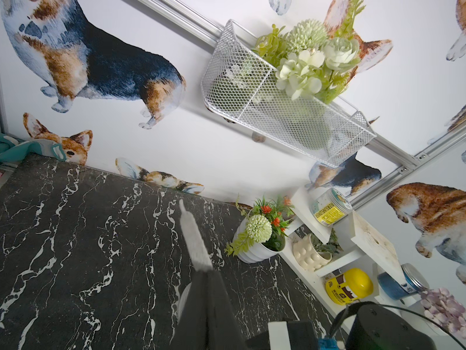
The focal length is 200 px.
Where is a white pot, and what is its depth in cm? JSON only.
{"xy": [310, 259], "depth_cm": 64.4}
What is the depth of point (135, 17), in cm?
36.1
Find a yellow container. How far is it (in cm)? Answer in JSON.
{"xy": [349, 287], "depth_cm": 59.4}
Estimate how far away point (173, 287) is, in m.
0.446
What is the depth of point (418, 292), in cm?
50.0
